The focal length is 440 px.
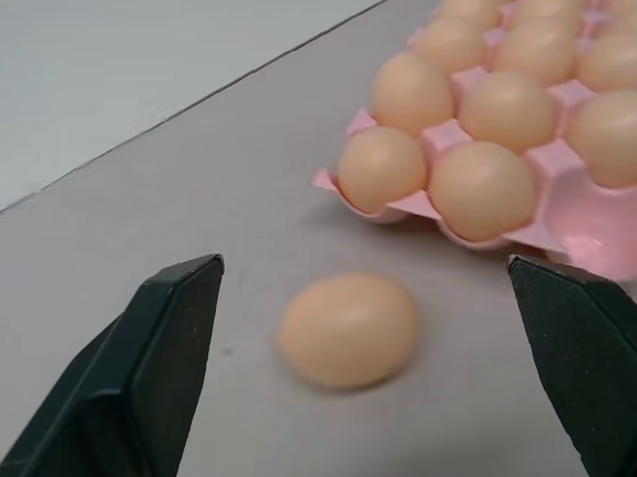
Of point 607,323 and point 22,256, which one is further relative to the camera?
point 22,256

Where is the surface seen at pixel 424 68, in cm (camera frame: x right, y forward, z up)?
(5.0, 20.6, 8.1)

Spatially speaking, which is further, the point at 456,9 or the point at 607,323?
the point at 456,9

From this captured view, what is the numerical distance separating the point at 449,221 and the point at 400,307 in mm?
43

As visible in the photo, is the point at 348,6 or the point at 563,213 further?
the point at 348,6

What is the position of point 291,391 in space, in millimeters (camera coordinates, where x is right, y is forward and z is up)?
(-9, 147, -52)

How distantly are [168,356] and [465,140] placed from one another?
0.519ft

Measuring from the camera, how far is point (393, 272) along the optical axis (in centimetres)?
17.8

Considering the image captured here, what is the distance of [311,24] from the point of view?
0.35m

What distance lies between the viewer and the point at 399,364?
14.3 cm

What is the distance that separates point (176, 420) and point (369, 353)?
0.07 metres

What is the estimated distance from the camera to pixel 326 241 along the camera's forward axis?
19.3cm

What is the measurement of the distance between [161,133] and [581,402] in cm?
25.9

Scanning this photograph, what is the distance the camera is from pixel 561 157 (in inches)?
6.84

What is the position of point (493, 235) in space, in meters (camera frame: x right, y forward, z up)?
(0.065, 0.161, 0.001)

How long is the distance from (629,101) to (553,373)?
14.6 cm

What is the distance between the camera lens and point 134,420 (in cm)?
6.0

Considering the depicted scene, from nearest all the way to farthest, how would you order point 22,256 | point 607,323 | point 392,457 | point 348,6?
point 607,323 < point 392,457 < point 22,256 < point 348,6

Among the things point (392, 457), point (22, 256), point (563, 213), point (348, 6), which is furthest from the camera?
point (348, 6)

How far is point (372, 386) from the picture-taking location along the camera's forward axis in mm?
147

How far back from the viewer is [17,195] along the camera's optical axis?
0.25 meters

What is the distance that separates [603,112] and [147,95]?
0.889ft

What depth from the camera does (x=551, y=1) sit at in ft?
0.78
